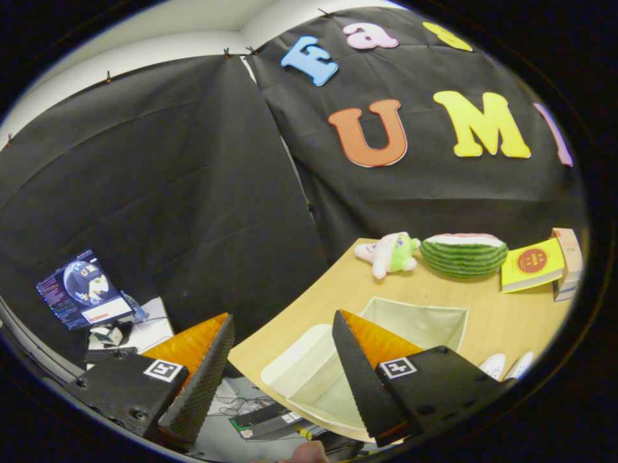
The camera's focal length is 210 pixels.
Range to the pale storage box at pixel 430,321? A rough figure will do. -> approximately 30 cm
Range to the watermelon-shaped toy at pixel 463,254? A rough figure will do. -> approximately 49 cm
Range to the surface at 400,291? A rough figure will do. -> approximately 59 cm
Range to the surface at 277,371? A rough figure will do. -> approximately 41 cm
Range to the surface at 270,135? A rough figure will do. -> approximately 98 cm
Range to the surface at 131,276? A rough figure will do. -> approximately 75 cm
